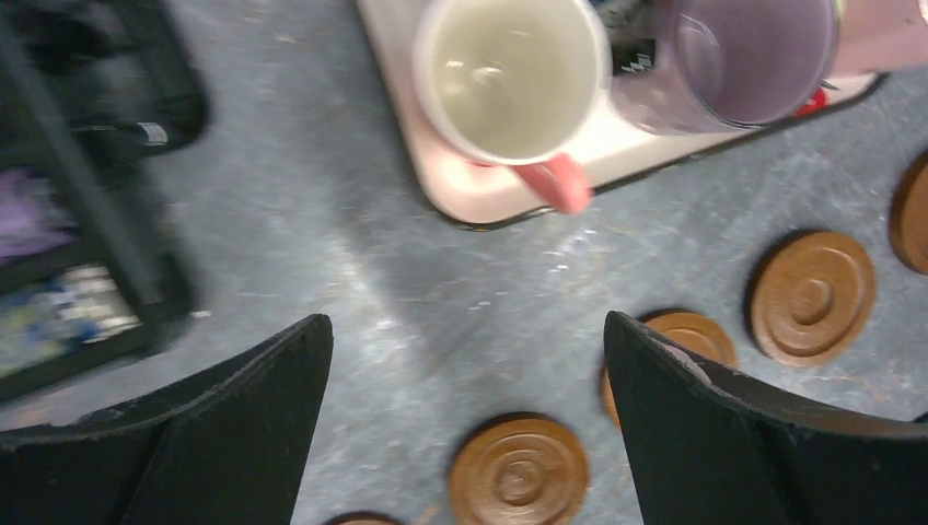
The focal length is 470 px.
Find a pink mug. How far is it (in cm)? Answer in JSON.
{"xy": [510, 55], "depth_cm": 26.2}
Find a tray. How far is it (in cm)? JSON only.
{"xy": [478, 196], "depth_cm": 31.2}
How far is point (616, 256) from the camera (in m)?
0.341
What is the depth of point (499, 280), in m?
0.330
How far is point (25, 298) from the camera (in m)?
0.230
